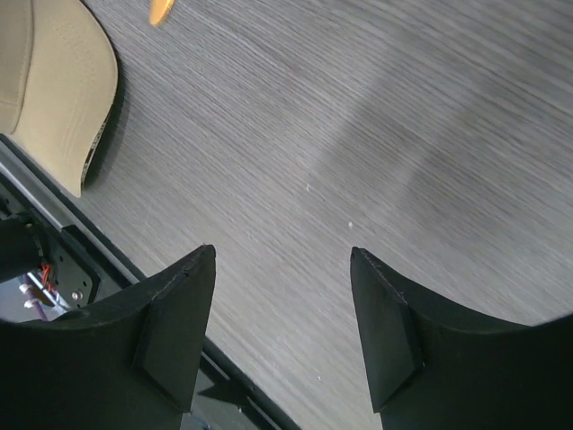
Operator: From where the camera stands, is the surface at 281,350 or the surface at 230,381 closer? Answer in a sentence.
Robot: The surface at 281,350 is closer to the camera.
Operator: What depth would a depth sensor at the camera report for the surface at 191,301? A rough figure will do. Tell me briefly.
Robot: Close to 115 millimeters.
Operator: How far is it from the surface at 191,301 over to the surface at 269,164? A rough figure will do. Tell me briefly.
Robot: Approximately 130 millimeters.
Operator: Which object lies further away from the lens, the surface at 468,271 or the surface at 269,164? Tell me briefly.
Robot: Probably the surface at 269,164.
Operator: What's the camera's distance to the surface at 250,129? A rough figure will do. Answer in a sentence.
Robot: It's roughly 227 millimeters from the lens.
Operator: depth from camera for the surface at 358,25
A rough figure will do. Tell me briefly.
Robot: Around 178 millimeters.
